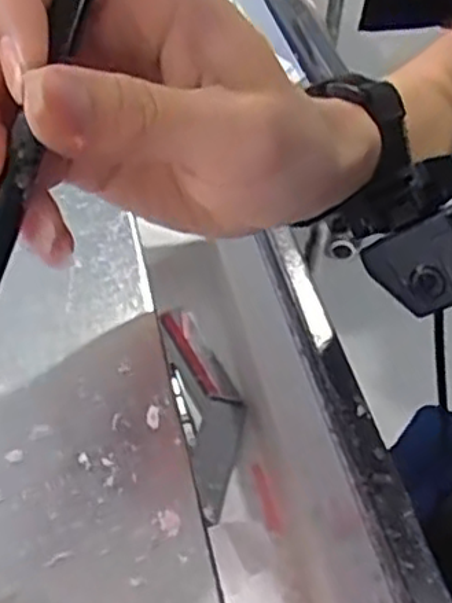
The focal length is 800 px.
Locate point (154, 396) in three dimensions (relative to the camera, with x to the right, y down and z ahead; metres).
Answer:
(-0.023, 0.029, 0.255)

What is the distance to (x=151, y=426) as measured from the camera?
247 mm

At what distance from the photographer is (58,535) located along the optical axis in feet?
0.72

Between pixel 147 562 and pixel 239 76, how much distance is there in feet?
0.43

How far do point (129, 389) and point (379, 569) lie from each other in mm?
175

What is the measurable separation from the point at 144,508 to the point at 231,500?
0.21 meters

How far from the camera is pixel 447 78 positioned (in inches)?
13.63

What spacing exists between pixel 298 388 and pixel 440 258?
8.24 inches

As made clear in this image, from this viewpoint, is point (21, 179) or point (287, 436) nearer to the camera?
point (21, 179)

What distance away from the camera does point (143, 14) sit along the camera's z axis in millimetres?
199

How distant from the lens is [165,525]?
8.86 inches

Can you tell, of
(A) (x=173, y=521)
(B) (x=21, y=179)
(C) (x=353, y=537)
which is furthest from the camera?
(C) (x=353, y=537)

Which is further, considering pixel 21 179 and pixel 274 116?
pixel 274 116

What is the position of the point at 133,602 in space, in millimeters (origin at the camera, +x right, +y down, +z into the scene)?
(-24, 76, 210)

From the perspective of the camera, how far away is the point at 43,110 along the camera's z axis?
0.17m

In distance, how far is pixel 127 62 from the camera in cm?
20.8

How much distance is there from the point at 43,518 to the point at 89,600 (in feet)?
0.09

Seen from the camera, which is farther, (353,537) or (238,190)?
(353,537)

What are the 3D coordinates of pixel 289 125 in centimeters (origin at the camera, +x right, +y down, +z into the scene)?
(1.7, -4.6, 20.9)

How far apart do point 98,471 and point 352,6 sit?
1749 mm

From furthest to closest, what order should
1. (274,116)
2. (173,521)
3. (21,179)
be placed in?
(173,521) → (274,116) → (21,179)

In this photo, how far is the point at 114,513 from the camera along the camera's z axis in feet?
0.74

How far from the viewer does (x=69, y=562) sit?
8.48 inches
